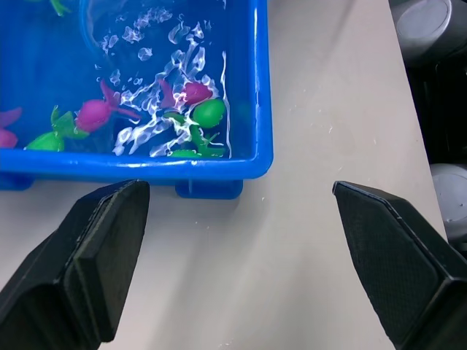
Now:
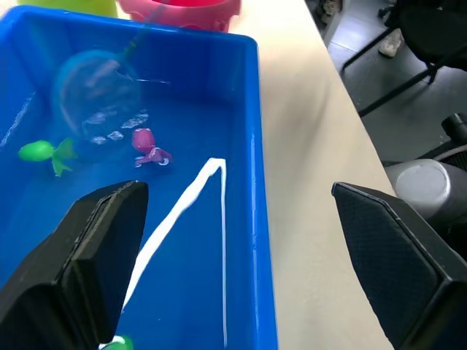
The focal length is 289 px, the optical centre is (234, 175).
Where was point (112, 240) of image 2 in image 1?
on the gripper
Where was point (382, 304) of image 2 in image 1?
on the gripper
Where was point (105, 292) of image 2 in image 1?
on the gripper
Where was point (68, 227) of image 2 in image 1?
on the gripper
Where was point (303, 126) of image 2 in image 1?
out of view
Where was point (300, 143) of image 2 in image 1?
out of view
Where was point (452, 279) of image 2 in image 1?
on the gripper
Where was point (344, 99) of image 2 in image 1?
out of view
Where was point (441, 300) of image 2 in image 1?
on the gripper
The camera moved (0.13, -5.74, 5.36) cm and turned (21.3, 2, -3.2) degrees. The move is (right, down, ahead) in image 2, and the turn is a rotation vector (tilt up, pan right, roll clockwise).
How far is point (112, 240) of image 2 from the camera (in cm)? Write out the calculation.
In image 1: it moves with the camera, so can't triangulate
Depth ≈ 6.6 cm
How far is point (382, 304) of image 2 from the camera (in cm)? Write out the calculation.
In image 1: it moves with the camera, so can't triangulate
Depth ≈ 7.2 cm
